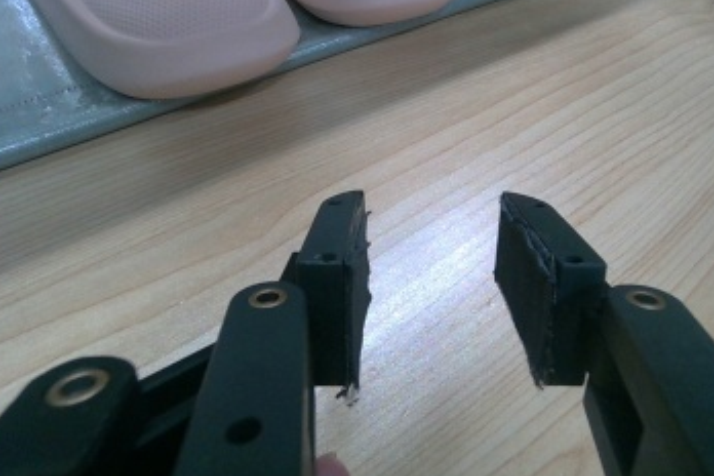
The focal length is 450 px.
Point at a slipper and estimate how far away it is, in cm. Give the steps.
Position in the image: (167, 44)
Endpoints: (64, 44), (294, 44)
Span in the image = 294 - 64 = 230 px
Physical span ≈ 8.8 cm
Depth = focal length · physical span / span in the image = 450 · 8.8 / 230 = 17.2 cm
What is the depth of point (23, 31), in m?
0.196
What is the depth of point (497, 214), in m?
0.188
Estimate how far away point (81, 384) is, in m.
0.058
